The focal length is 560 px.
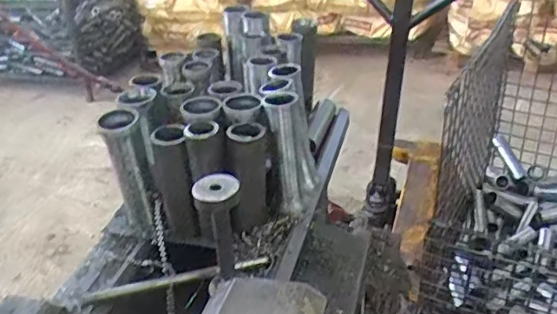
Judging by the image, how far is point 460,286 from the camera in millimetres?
1430

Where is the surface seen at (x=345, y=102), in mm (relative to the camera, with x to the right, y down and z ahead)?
(330, -266, 2772)

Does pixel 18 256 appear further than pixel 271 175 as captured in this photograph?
Yes

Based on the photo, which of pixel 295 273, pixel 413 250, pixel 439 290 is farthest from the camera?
pixel 413 250

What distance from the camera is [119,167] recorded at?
0.790m

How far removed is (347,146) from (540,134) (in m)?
0.927

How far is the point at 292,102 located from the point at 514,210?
1.246m

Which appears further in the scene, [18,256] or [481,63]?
[18,256]

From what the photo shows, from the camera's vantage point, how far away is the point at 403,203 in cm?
169.5

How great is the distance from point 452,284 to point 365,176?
33.29 inches

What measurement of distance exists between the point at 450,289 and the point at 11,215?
5.650ft

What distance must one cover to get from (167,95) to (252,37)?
0.831 feet

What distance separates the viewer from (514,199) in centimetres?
178.7

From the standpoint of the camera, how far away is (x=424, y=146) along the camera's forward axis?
1624 mm

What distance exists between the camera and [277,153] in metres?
0.803

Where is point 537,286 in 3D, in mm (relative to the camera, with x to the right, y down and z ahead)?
(632, 317, 1378)

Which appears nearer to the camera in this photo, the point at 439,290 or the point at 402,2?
the point at 402,2

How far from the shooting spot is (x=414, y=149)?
5.386 ft

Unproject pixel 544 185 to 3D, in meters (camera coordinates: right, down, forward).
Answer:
(0.864, 0.092, 1.833)

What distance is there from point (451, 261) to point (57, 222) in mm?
1526

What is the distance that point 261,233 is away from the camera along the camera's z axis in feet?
2.602

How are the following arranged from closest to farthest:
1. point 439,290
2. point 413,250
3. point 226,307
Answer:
point 226,307
point 439,290
point 413,250

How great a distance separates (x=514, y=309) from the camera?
1.403m
